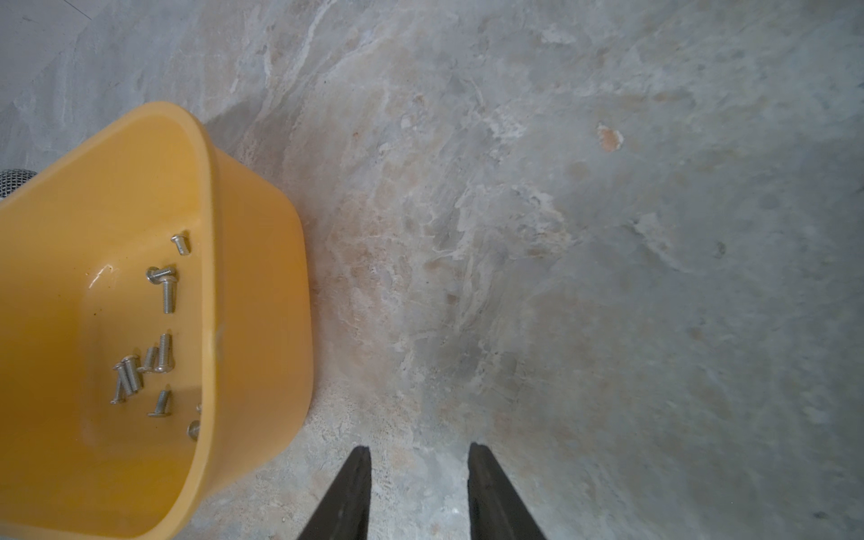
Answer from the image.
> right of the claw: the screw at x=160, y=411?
no
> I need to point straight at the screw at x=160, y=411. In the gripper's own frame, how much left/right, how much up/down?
Move 0.174 m to the left and 0.073 m down.
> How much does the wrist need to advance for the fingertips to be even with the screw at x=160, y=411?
Looks like 0.083 m.
